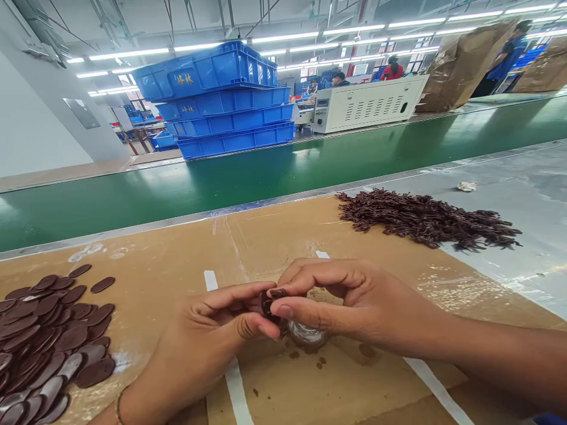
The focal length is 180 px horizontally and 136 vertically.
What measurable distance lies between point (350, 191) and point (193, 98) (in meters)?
0.712

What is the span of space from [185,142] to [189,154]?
0.231ft

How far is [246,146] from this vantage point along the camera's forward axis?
937 mm

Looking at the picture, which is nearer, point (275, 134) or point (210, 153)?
point (210, 153)

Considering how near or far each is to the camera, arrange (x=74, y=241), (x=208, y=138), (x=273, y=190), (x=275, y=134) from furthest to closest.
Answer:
(x=273, y=190)
(x=275, y=134)
(x=208, y=138)
(x=74, y=241)

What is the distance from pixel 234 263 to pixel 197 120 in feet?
2.615

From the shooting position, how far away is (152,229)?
36.0 centimetres

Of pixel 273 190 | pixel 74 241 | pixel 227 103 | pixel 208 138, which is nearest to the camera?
pixel 74 241

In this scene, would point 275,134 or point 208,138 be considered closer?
point 208,138

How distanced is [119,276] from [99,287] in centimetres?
3.1

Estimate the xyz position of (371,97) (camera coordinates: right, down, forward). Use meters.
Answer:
(0.436, -0.791, 1.097)

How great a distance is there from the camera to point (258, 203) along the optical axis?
17.76 inches

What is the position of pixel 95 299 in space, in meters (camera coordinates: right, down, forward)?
(-0.276, 0.171, 0.216)

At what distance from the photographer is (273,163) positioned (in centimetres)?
118.5

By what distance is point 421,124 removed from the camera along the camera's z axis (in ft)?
4.547

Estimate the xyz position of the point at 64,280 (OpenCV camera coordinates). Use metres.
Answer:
(-0.365, 0.153, 0.233)

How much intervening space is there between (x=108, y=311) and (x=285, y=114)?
1.187m

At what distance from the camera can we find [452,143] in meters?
1.420

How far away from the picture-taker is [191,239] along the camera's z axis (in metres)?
0.332

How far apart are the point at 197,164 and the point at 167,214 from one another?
618mm

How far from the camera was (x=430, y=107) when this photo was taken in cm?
152.9

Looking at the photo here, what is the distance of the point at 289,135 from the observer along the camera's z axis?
3.312ft

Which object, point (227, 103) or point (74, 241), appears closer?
point (74, 241)
